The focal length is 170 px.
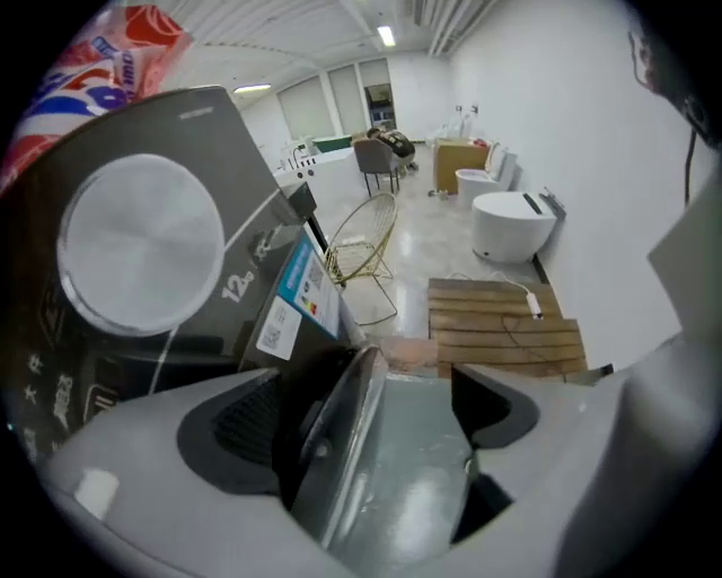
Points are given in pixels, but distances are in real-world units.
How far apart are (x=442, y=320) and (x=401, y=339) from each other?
0.947 feet

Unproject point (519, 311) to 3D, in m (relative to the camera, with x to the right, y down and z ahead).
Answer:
(0.982, 0.154, 0.853)

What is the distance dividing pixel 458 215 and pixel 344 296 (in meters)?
1.538

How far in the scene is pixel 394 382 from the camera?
2.178ft

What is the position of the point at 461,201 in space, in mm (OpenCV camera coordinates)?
(1091, -966, 1643)

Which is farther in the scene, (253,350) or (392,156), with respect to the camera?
(392,156)

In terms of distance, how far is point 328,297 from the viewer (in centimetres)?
19.2

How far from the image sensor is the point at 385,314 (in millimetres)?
1177

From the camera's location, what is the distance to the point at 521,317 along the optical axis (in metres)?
0.782

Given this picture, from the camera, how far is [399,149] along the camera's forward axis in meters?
2.141

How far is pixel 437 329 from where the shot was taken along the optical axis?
0.855 metres

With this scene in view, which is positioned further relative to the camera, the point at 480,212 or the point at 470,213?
the point at 470,213

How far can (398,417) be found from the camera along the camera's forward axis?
57.7cm

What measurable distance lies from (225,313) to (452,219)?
2.022 m

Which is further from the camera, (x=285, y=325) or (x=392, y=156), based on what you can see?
(x=392, y=156)

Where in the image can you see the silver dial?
(142, 243)

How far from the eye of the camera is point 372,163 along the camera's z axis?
1.645 meters

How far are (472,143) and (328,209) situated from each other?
203.2 centimetres
